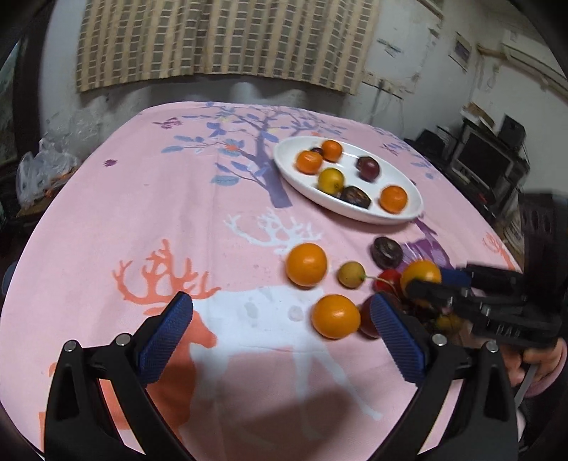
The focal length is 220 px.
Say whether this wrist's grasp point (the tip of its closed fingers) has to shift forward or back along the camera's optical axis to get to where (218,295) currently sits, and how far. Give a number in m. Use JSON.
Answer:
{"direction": "forward", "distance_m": 0.036}

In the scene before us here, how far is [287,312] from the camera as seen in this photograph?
0.17 metres

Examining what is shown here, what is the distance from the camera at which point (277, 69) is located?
0.78 meters

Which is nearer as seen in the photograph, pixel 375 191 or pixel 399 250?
pixel 399 250

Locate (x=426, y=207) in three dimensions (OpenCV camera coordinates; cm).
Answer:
(28.6, -5.1, 35.8)

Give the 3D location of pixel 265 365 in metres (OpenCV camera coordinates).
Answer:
(-0.011, 0.093, 0.134)

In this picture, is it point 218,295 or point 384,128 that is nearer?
point 218,295

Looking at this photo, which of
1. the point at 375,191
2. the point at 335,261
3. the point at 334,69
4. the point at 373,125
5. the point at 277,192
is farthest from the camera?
the point at 373,125

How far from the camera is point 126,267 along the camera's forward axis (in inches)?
6.23

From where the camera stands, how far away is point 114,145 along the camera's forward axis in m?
0.30

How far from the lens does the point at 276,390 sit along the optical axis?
0.399 ft

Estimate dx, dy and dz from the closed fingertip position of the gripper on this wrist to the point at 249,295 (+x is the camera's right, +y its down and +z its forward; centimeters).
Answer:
(-2.6, 1.6, 4.3)

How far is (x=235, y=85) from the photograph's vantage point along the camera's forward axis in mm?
858

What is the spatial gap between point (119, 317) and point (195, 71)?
3.213 feet

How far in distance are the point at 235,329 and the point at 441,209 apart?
0.45 m

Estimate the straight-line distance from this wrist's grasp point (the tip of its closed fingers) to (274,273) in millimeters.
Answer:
65

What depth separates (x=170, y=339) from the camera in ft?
0.26

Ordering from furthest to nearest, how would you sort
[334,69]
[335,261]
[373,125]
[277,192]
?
[373,125] > [334,69] > [277,192] > [335,261]

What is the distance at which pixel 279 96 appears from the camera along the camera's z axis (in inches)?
37.18

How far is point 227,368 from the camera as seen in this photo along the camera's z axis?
4.99 inches

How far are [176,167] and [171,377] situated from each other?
0.892ft

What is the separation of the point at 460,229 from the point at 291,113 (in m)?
0.53

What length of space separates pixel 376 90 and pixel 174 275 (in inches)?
53.53

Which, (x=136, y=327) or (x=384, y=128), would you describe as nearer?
(x=136, y=327)

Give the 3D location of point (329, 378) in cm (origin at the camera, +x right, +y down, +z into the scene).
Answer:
(3.5, 10.6, 13.3)

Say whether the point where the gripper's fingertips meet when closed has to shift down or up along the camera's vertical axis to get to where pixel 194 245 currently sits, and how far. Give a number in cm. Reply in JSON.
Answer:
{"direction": "up", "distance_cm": 2.4}

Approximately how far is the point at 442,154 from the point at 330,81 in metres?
0.85
